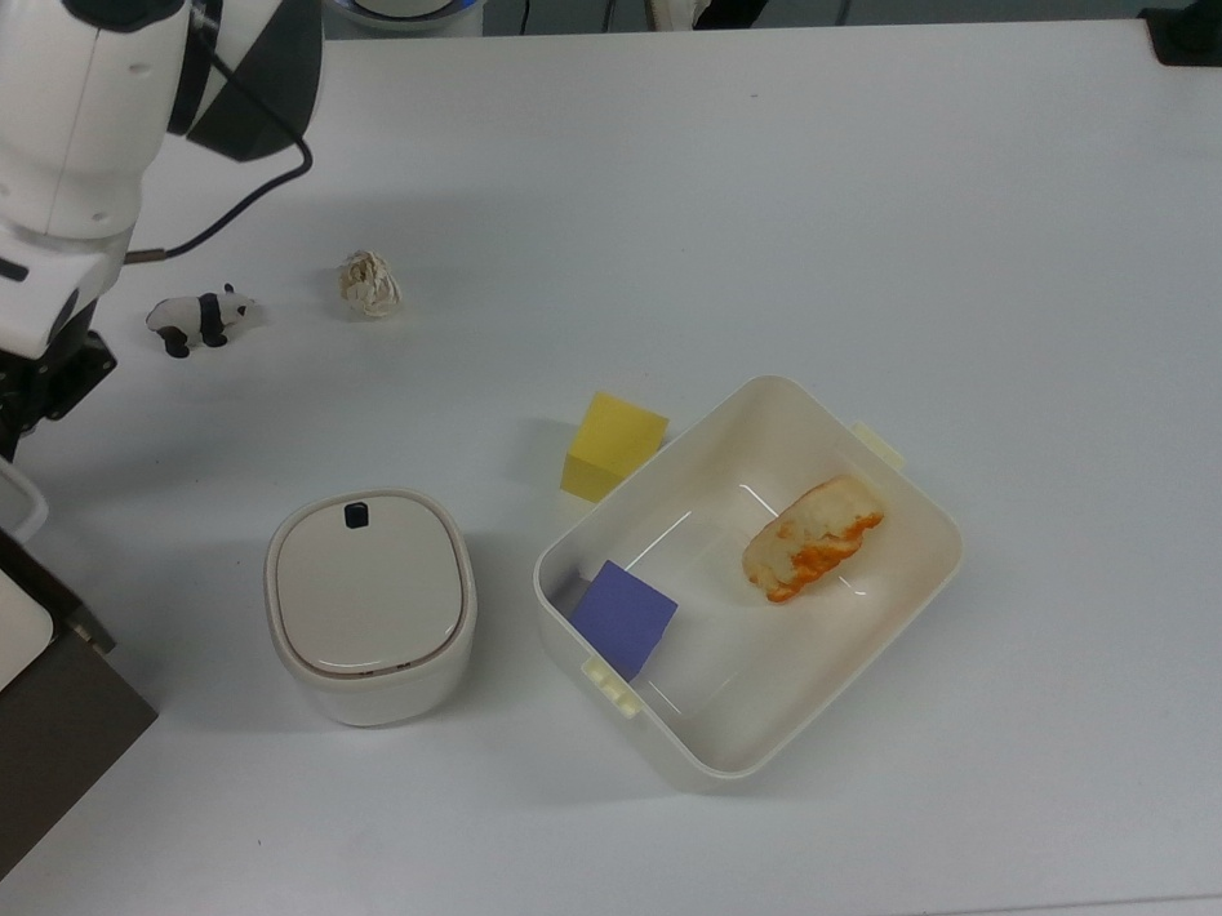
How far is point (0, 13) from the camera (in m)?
0.507
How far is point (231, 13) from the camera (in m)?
0.599
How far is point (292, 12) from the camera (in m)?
0.617
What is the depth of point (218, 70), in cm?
60.4
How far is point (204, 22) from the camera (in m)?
0.594
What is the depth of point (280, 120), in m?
0.630
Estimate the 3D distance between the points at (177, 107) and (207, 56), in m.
0.034
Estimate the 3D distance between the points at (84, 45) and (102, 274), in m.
0.133
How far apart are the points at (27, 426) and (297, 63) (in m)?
0.289
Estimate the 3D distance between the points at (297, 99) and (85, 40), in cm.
14.7
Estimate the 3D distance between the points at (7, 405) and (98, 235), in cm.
19.6
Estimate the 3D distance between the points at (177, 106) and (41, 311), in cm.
13.8
